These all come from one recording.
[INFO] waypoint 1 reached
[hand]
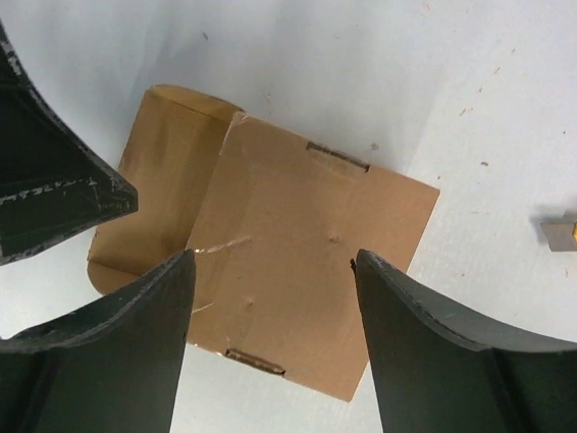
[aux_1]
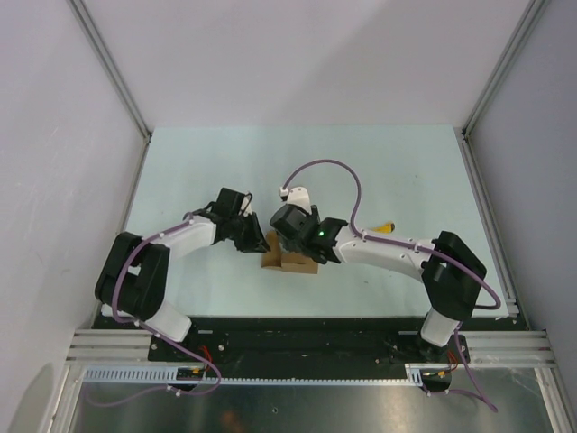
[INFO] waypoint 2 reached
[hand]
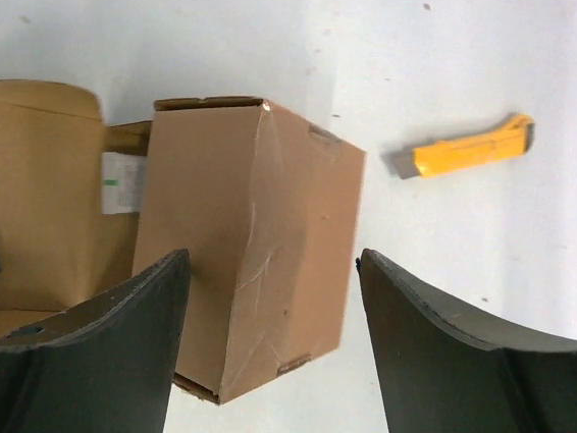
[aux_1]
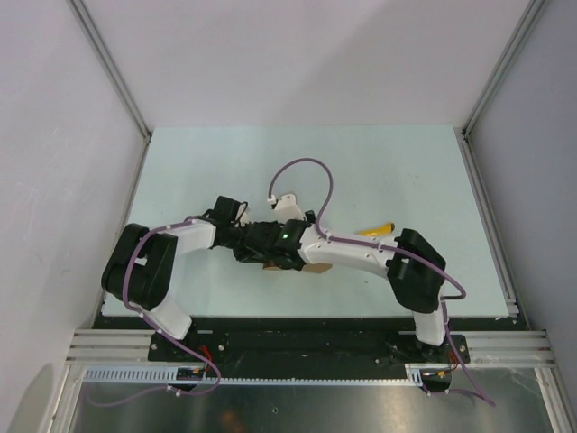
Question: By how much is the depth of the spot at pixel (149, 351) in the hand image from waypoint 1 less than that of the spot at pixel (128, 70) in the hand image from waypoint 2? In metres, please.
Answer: 0.12 metres

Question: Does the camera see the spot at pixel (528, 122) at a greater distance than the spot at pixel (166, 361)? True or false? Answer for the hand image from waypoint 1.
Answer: True

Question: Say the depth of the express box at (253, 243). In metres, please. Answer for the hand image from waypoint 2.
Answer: 0.15 metres

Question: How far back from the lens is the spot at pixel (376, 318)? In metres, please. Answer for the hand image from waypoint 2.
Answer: 0.13 metres

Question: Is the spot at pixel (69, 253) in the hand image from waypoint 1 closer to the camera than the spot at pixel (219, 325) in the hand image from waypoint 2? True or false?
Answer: False

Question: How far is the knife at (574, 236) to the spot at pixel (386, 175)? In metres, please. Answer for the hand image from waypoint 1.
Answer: 0.14 metres

